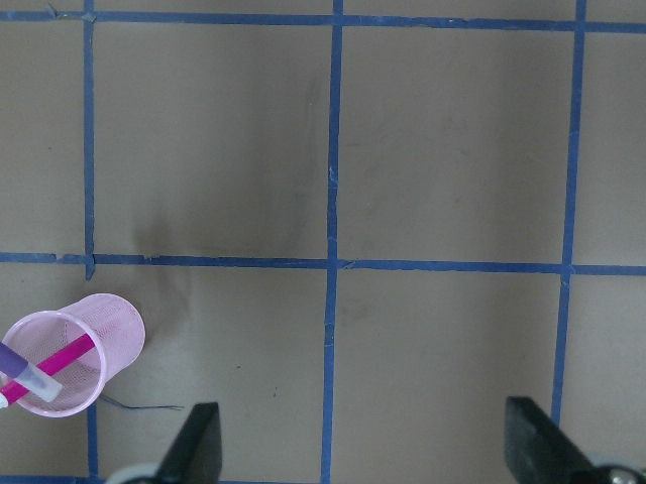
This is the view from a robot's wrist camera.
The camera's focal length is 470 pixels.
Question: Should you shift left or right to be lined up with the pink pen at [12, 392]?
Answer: left

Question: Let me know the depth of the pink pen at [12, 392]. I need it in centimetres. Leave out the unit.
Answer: 36.5

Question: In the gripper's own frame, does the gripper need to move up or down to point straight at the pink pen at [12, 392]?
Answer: down

